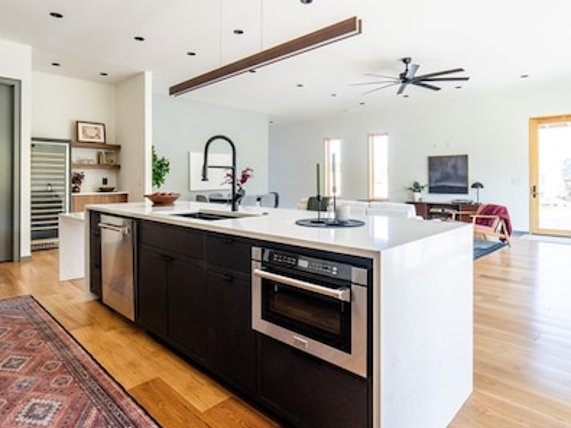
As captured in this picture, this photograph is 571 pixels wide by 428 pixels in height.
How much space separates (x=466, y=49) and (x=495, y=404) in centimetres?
468

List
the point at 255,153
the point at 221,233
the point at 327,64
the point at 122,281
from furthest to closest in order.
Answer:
the point at 255,153 > the point at 327,64 > the point at 122,281 > the point at 221,233

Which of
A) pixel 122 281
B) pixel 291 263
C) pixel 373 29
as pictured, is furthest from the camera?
pixel 373 29

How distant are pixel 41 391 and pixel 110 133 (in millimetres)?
5813

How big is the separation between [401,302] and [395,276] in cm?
11

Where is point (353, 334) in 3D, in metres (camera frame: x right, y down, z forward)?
(0.25, 0.44, 1.42)

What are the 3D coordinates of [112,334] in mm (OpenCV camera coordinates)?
(-1276, 870, 2834)

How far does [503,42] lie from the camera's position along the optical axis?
186 inches

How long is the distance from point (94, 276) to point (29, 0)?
9.33 feet

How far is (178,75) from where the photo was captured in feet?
20.8

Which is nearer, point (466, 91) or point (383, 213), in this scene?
point (383, 213)

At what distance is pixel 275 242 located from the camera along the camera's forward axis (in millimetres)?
1684

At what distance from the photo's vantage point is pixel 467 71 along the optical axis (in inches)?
239

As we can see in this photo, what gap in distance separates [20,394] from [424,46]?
213 inches

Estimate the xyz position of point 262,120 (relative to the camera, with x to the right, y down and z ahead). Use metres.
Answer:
(-0.64, -2.60, 10.01)

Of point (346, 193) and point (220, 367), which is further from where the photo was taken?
point (346, 193)

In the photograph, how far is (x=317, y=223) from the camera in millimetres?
2043

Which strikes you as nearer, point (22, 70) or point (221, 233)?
point (221, 233)

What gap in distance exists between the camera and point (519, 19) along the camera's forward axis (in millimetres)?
3997

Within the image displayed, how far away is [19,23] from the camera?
162 inches

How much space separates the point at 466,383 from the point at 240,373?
1.18 meters

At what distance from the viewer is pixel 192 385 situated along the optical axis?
7.15ft

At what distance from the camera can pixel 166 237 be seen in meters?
2.44
